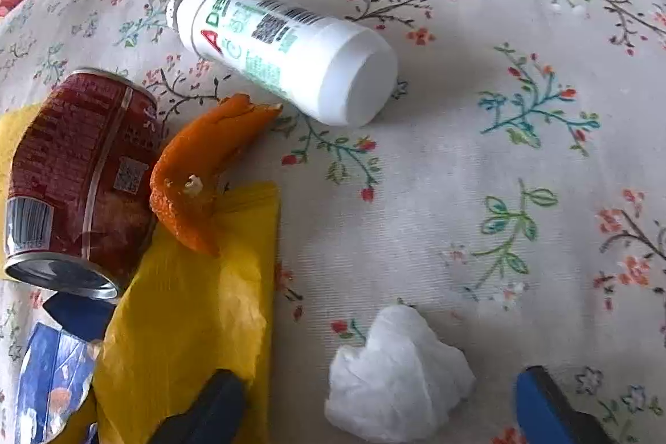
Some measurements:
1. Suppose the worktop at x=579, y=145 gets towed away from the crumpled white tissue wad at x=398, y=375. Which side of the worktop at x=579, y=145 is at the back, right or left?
Left.
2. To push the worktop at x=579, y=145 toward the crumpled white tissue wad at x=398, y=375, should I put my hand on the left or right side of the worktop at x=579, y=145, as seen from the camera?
Right.
